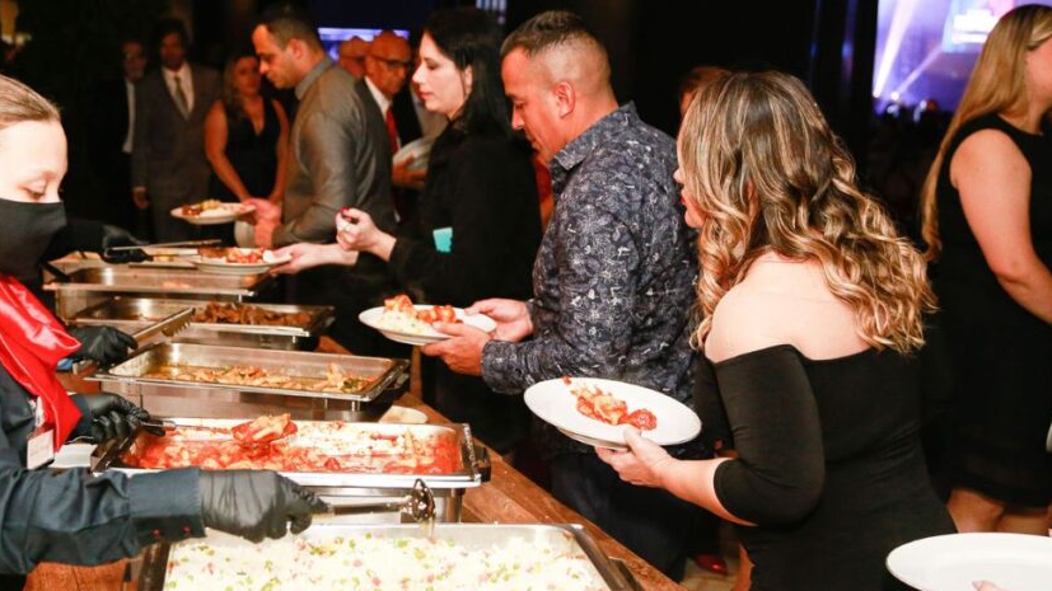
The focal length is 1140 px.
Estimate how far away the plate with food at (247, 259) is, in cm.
362.1
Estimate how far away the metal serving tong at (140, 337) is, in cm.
285.7
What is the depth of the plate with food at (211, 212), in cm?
432.4
